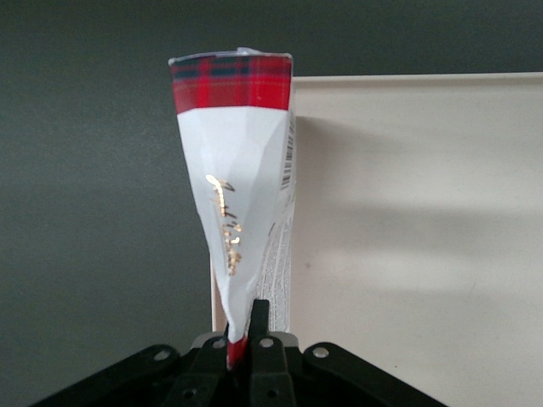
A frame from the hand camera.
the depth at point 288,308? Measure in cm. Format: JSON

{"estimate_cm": 23.8}

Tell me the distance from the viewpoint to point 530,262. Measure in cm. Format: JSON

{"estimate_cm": 22.9}

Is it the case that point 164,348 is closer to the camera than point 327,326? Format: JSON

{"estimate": true}

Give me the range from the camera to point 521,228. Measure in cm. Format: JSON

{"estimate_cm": 22.8}

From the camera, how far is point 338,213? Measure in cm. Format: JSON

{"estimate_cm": 23.6}

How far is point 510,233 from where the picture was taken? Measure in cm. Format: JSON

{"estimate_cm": 22.9}

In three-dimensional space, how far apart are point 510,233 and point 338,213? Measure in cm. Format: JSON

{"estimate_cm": 12.0}

